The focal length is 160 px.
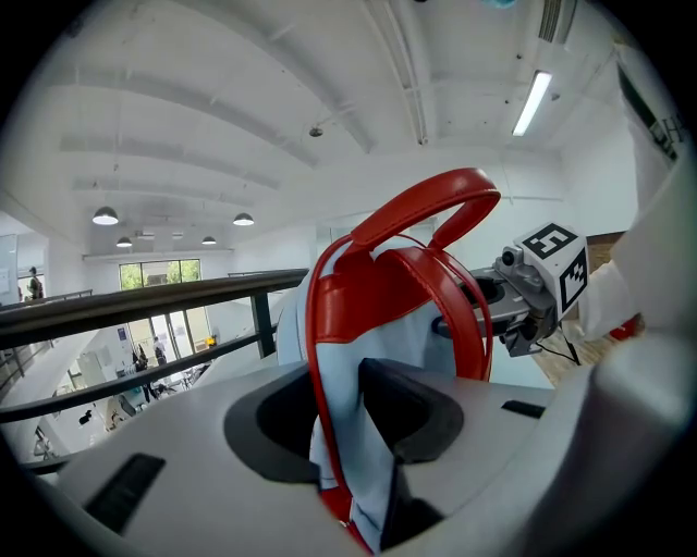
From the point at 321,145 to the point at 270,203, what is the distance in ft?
10.095

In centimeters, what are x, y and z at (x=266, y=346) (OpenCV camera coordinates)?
(-34.8, 29.4, 64.6)

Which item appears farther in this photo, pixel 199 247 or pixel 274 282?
pixel 199 247

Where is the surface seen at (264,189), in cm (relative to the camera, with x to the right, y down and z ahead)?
(-283.0, -308.8, 490.7)

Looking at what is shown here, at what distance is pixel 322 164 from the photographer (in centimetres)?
414.2

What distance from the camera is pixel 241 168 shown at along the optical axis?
3629mm

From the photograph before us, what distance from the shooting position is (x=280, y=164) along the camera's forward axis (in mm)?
3900

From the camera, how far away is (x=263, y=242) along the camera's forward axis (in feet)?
19.918

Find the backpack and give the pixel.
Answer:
(365, 349)

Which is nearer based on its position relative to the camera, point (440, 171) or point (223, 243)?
point (440, 171)

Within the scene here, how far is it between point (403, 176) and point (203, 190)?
594.9 centimetres

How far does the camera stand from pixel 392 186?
3.547 meters

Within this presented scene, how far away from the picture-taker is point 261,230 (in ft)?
19.108

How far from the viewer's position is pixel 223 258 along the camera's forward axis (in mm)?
6812

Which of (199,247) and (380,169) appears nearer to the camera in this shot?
(380,169)

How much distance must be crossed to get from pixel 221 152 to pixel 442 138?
5.070 metres

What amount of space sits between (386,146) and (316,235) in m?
3.235

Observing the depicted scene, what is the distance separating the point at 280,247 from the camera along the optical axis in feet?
18.651
